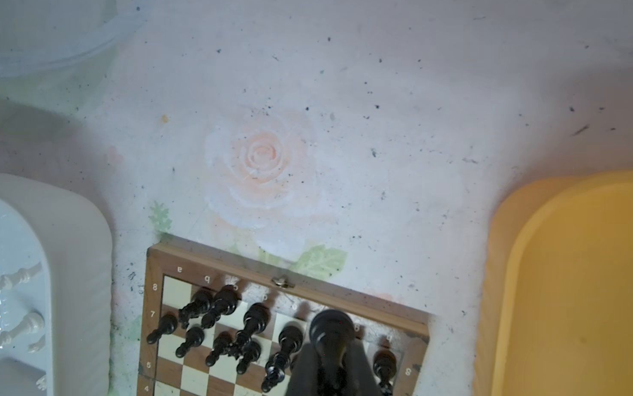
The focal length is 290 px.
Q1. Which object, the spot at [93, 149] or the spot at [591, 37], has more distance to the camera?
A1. the spot at [93, 149]

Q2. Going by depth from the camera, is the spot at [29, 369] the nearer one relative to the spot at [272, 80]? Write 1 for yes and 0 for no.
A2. 0

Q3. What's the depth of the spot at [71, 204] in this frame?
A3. 24.7 centimetres

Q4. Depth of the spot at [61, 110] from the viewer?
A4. 26.3 centimetres

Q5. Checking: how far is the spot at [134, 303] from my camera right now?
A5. 28.8 centimetres

